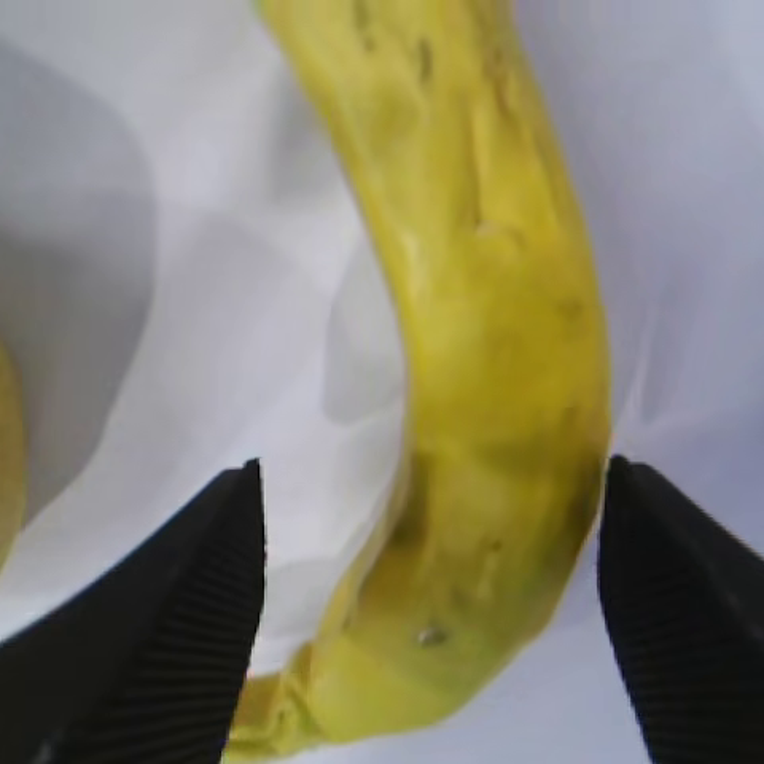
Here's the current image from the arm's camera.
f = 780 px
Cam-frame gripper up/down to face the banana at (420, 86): up
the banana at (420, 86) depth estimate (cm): 9.7
